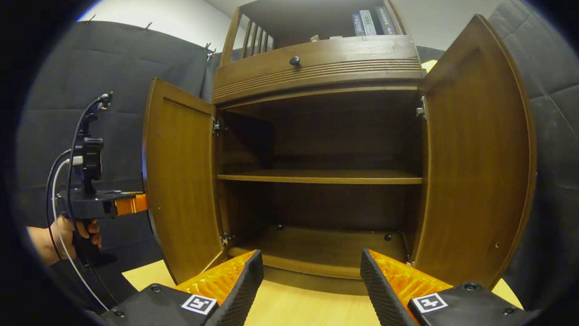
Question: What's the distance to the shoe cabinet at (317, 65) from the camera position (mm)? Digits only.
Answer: 437

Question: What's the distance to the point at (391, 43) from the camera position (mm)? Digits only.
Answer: 367

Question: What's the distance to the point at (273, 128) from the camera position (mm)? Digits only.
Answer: 847

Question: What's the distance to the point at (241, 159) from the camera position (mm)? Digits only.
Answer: 691

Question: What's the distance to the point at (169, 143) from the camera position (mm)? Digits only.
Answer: 399

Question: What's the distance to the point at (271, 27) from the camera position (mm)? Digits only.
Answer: 845

